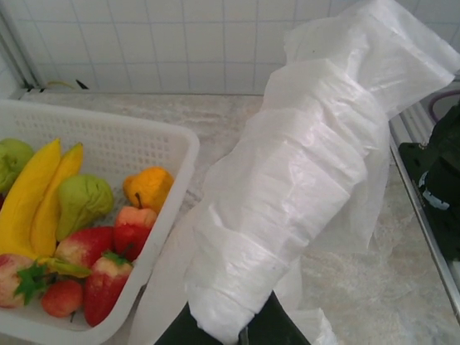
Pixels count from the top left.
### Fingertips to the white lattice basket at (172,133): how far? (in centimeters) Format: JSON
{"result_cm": 33.3}

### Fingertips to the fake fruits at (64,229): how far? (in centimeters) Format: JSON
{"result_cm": 37.5}

